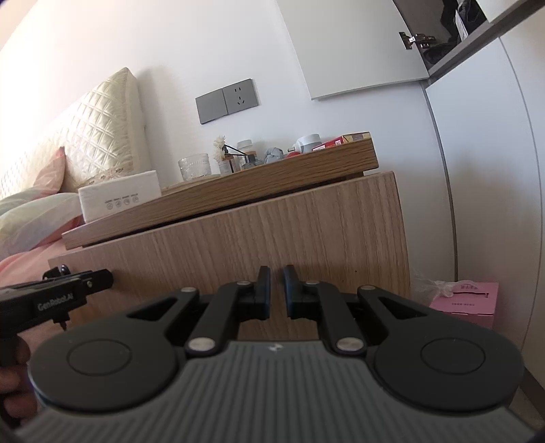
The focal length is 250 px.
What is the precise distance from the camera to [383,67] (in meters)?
0.567

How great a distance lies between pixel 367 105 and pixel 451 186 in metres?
0.332

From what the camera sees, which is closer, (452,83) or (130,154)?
(452,83)

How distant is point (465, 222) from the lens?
0.550 m

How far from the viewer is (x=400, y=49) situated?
0.546 meters

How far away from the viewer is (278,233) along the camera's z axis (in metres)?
0.147

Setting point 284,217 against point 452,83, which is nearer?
point 284,217

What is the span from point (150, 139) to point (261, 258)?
2.398 feet

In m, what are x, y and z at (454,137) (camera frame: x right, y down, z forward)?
(0.450, -0.188, 0.508)

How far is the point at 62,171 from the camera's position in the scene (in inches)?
23.52

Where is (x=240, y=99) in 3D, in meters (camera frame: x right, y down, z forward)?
(-0.104, -0.314, 0.658)

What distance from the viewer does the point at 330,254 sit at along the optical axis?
14.4 cm

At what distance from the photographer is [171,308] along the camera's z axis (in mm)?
73

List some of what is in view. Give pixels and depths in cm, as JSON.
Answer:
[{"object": "pink box", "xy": [468, 302], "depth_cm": 39.1}]

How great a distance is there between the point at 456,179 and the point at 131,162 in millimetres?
890

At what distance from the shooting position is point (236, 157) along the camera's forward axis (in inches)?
24.49

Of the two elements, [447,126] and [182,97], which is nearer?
[447,126]

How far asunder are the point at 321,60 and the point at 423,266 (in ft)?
2.173
